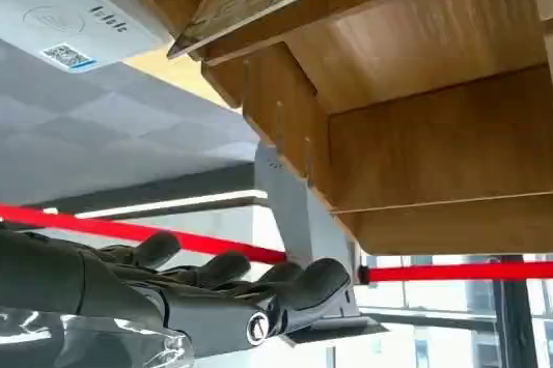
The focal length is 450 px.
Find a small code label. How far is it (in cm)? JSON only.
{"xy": [59, 53], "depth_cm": 26.0}
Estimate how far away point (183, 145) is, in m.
3.031
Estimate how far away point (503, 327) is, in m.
2.841
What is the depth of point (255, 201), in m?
3.292
